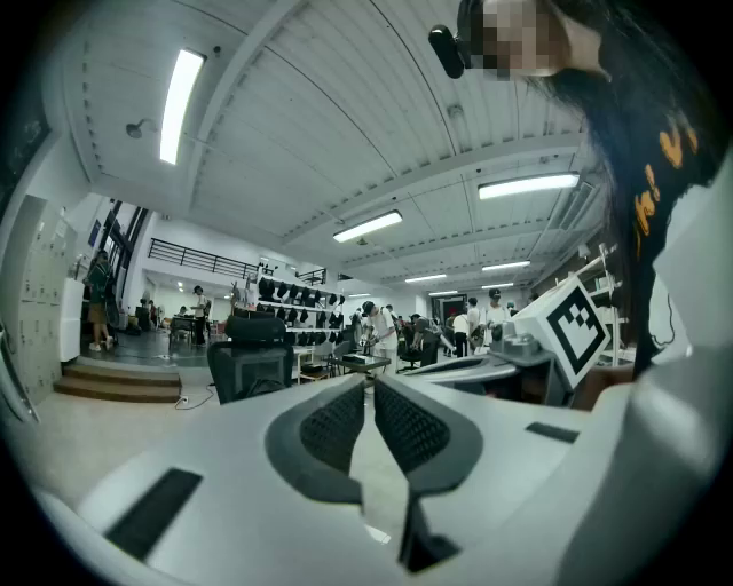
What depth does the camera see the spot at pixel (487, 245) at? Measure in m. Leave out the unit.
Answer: 3.39
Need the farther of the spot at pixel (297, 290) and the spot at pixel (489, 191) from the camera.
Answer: spot at pixel (297, 290)
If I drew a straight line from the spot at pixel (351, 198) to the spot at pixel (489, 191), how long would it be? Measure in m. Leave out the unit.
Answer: 1.77
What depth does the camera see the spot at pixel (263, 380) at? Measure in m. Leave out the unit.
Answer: 0.81
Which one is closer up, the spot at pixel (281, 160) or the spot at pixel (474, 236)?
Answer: spot at pixel (281, 160)
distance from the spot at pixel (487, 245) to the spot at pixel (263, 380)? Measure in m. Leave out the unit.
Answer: 4.42
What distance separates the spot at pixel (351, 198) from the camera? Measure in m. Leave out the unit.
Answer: 2.27
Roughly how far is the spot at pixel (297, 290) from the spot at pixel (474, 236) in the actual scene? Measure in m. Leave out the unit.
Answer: 3.55
